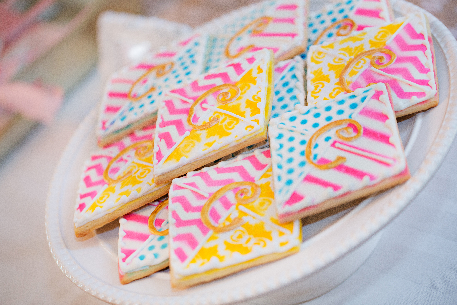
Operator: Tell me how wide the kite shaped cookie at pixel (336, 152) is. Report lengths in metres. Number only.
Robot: 0.063
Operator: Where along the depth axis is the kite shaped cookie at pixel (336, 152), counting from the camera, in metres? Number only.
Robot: 0.223
